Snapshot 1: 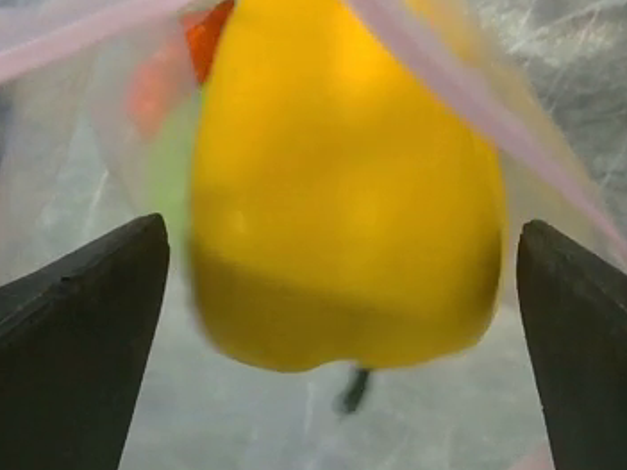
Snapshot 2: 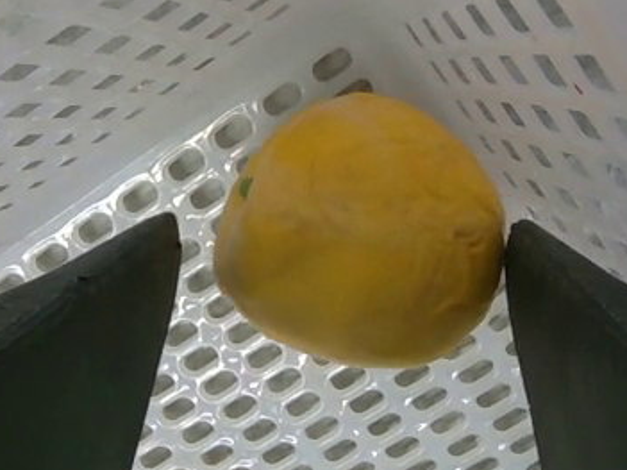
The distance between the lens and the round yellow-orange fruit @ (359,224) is 12.6 cm.
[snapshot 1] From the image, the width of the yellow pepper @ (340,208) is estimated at 6.6 cm.
